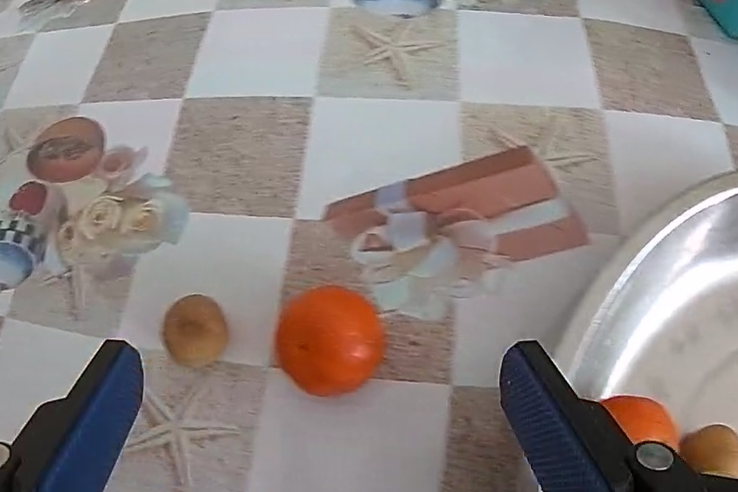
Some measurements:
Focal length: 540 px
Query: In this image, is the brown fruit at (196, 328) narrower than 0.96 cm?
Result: no
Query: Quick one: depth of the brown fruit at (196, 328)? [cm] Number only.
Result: 18.2
